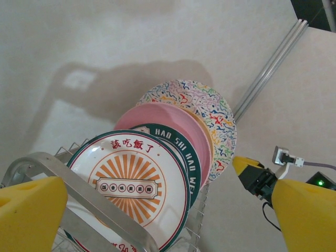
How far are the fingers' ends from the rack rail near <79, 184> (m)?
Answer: roughly 0.158 meters
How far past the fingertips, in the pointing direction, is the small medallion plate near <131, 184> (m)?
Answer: 0.143 meters in the pointing direction.
